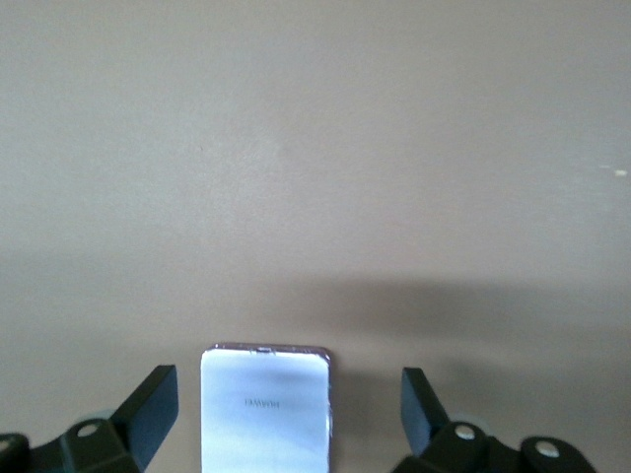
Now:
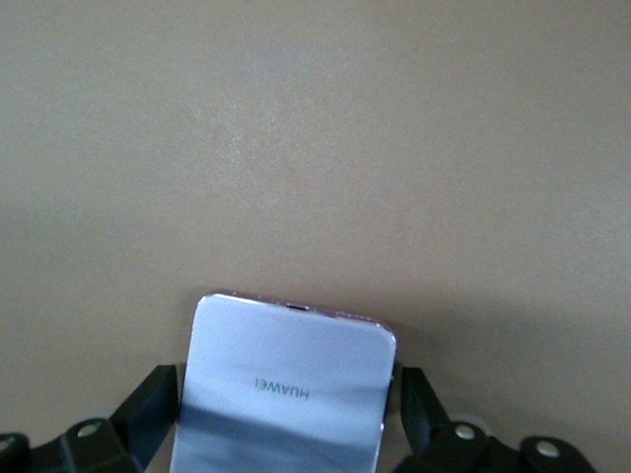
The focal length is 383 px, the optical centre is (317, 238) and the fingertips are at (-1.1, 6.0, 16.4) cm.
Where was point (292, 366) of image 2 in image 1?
[266, 388]
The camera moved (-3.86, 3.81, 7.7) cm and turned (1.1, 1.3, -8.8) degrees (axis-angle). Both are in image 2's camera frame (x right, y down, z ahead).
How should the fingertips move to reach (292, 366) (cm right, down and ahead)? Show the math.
Match in image 1: (266, 388)
Lens distortion: small
Without the rotation = (266, 388) rotated by (-1.1, -1.3, 8.8) degrees = (234, 387)
Shift in x = 234 − 292 = -58 px
Pixels from centre = 234 − 317 = -83 px
Depth = (focal length × move right − pixels from centre × move ahead) / shift = (383 × (-3.86) − (-83) × 7.7) / (-58) = (-1478.38 − (-639.1)) / (-58) = -839.28 / (-58) = 14.5 cm
Right of the camera = (x − centre x) × depth / focal length = (292 − 317) × 14.5 / 383 = -0.9 cm
Down from the camera = (y − centre y) × depth / focal length = (366 − 238) × 14.5 / 383 = 4.8 cm
Offset = (right, down, depth) − fingertips = (-0.9, 4.8, 14.5) − (-1.1, 6.0, 16.4) = (0.2, -1.2, -1.9) cm
Would the fingertips close on that exact spot? maybe
